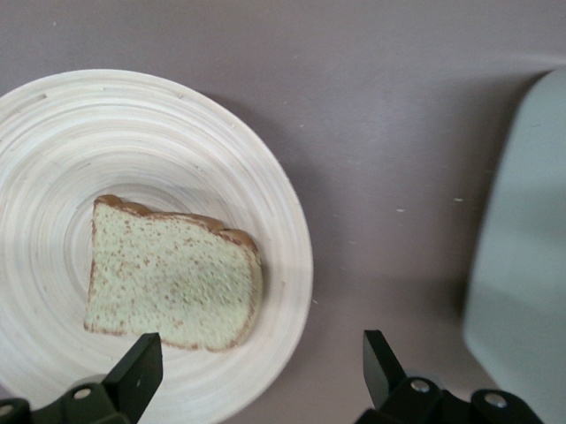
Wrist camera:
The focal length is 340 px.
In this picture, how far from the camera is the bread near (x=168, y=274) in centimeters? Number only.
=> 27.7
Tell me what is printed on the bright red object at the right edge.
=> It's pale blue-green, not red, and no print is visible.
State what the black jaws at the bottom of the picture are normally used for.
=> Gripping and picking up objects
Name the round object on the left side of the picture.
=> A plate
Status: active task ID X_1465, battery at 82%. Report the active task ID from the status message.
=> The active task ID is X_1465.
